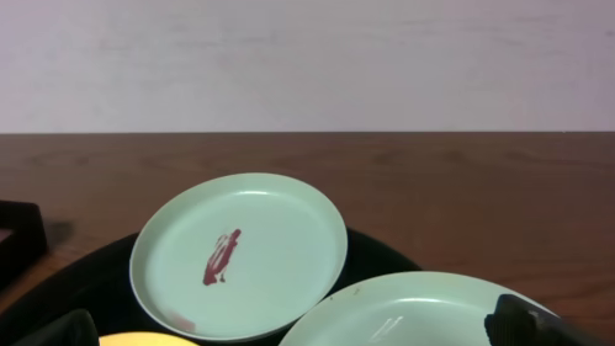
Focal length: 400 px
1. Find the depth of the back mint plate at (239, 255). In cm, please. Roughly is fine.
34 cm
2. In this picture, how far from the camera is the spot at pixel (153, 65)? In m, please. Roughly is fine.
0.60 m
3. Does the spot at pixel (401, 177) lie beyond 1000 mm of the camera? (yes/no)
No
